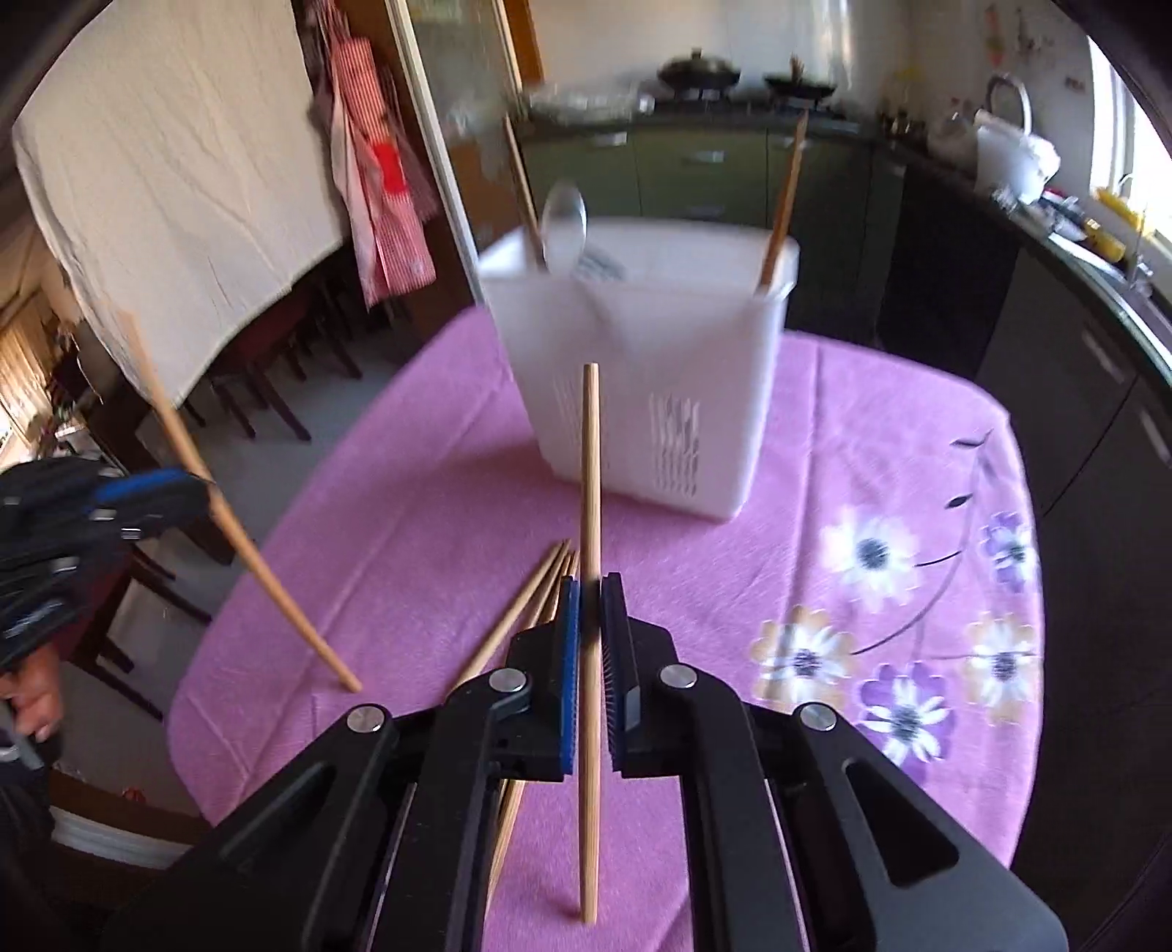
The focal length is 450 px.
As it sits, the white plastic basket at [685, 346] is 152 mm tall.
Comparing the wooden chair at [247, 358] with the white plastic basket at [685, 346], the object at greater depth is the wooden chair.
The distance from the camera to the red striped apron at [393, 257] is 1009 mm.
